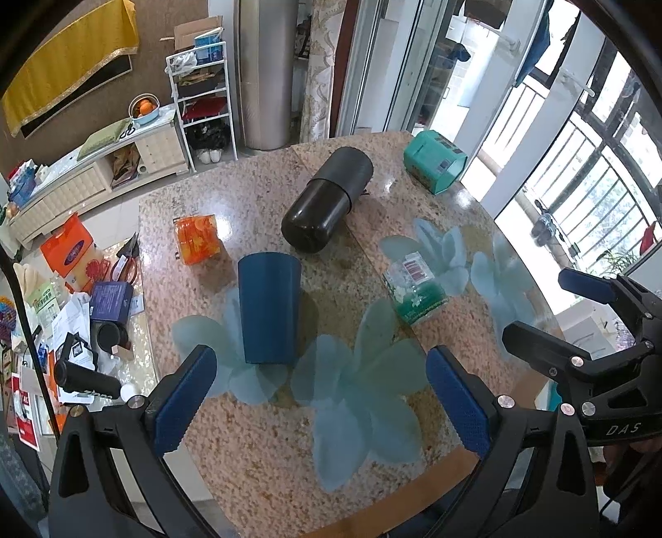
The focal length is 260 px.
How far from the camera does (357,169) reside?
35.7cm

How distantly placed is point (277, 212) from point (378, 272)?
7.22 inches

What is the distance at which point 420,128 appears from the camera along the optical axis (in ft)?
5.790

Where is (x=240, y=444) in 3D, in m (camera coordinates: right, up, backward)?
(-0.098, -0.195, -0.233)

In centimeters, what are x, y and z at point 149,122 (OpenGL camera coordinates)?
(-106.0, 91.8, -104.3)

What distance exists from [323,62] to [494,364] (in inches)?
60.15

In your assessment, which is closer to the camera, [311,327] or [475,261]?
[311,327]

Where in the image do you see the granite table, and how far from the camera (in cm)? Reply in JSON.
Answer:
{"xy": [264, 447], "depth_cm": 23.5}

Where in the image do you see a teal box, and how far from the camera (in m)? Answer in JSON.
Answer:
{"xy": [435, 162], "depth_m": 0.394}

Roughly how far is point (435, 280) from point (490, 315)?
15.7 cm

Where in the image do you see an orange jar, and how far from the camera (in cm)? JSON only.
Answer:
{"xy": [196, 240], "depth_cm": 28.8}

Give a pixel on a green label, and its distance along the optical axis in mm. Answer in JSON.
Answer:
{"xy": [413, 289], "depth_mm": 286}

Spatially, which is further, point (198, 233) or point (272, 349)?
point (198, 233)

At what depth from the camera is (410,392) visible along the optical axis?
0.928 ft

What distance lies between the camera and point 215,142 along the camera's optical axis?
140.9 centimetres

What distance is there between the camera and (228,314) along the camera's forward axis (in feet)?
1.003

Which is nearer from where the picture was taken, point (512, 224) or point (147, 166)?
point (147, 166)

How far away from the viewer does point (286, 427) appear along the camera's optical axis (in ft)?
0.822

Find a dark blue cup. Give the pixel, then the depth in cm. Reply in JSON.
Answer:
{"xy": [268, 308], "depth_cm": 25.4}

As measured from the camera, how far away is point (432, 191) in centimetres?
45.1

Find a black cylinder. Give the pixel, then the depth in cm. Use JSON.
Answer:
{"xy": [326, 207], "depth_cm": 32.0}

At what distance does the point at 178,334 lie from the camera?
0.284 meters

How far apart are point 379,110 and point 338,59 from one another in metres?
0.447
